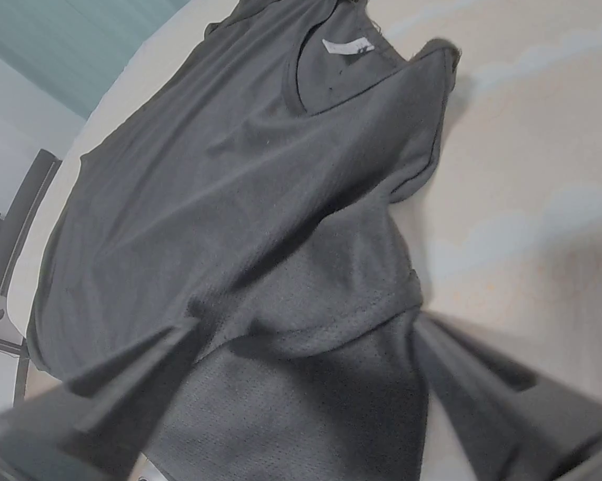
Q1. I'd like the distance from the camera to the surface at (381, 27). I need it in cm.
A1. 15.2 cm.

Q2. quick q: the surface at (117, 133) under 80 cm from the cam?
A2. Yep.

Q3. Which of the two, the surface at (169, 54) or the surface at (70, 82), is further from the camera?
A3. The surface at (70, 82).

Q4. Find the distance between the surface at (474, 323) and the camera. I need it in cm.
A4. 8.1 cm.

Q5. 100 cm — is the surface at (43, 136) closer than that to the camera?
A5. Nope.

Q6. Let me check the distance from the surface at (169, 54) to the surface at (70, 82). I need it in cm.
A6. 205.0 cm.

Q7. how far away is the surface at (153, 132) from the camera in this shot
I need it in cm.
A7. 28.9 cm.

